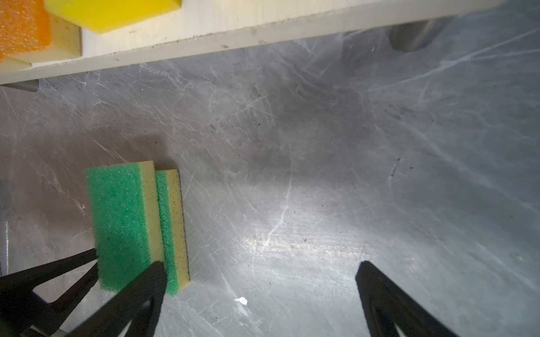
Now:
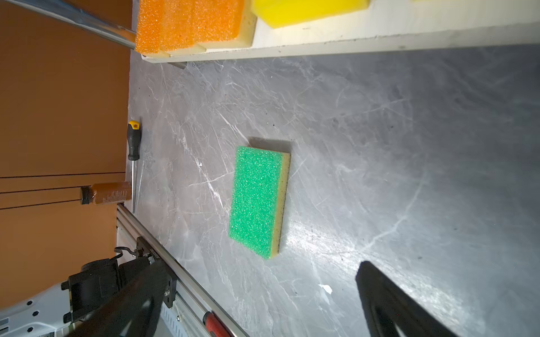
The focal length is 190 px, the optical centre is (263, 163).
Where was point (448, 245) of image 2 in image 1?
[321, 221]
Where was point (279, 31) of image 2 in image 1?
[106, 36]
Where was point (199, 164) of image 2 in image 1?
[82, 207]
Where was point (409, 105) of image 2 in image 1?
[267, 102]
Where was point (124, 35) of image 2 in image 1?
out of view
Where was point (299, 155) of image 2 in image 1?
[188, 169]
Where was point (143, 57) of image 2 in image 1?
out of view
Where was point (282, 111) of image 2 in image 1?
[160, 125]
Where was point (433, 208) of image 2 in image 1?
[304, 192]
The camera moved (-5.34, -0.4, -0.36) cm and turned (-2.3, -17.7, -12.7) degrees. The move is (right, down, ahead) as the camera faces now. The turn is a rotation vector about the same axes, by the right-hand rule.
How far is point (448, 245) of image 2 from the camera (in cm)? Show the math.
Same point in image 1: (321, 221)
Lens distortion: small
Corrected for the turn = (321, 221) rotated by (2.3, 17.7, 12.7) degrees = (376, 240)
Disparity in x = 376 - 448 = -72 px
Pixels from centre = 376 - 263 = 113 px
Depth = (focal length × move right - pixels from centre × move ahead) / disparity = (190 × (-5.34) - 113 × (-0.36)) / (-72) = (-1014.6 - (-40.68)) / (-72) = -973.92 / (-72) = 13.5 cm
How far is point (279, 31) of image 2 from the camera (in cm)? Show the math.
Same point in image 1: (106, 36)
Lens distortion: small, but non-square pixels can throw off triangulation
Estimated depth ≈ 14.6 cm
